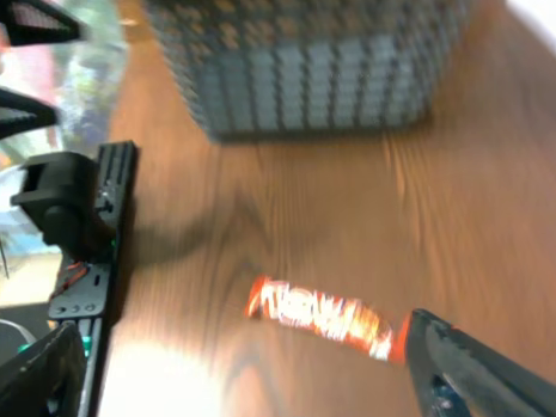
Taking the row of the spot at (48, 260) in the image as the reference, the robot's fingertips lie below it.
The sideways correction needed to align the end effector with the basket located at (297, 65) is 70 mm to the right.
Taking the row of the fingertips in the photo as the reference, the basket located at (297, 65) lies above it.
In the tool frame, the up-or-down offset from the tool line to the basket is 35 mm up.
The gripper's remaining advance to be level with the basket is 431 mm.
